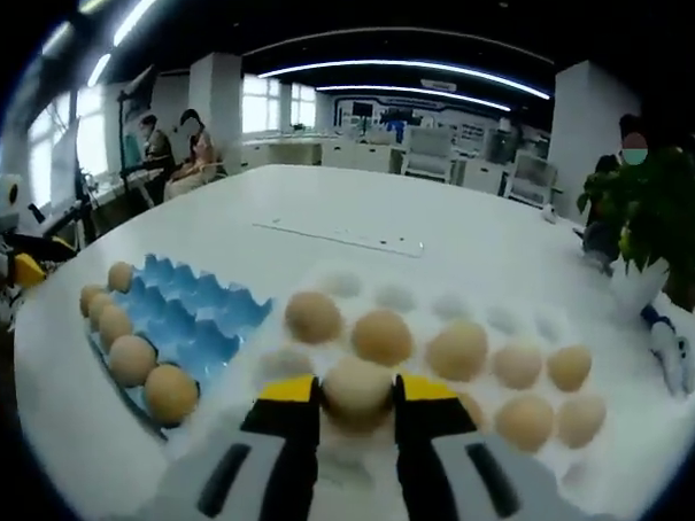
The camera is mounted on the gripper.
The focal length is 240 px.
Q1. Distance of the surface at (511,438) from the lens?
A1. 0.3 feet

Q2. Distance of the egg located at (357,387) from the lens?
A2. 0.3 feet

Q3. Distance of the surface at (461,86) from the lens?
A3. 14.0 feet

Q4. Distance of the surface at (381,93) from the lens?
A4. 17.5 feet

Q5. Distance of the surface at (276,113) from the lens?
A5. 16.6 feet

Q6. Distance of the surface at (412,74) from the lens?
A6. 14.4 feet

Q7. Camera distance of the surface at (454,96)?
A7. 15.2 feet

